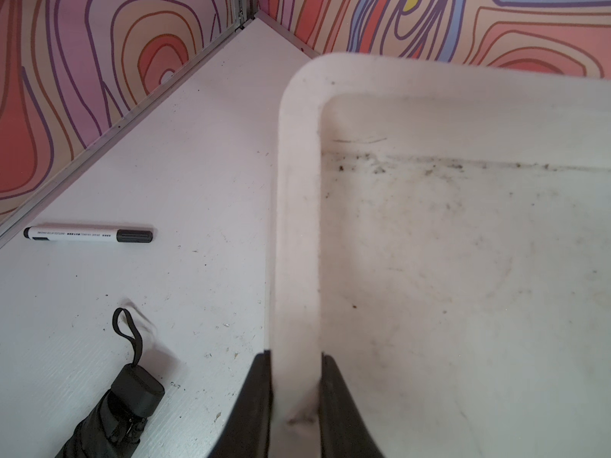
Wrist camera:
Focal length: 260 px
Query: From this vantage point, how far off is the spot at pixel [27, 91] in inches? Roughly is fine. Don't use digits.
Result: eleven inches
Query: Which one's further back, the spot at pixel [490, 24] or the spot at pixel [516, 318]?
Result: the spot at pixel [490, 24]
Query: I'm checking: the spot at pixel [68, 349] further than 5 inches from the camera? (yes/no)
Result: yes
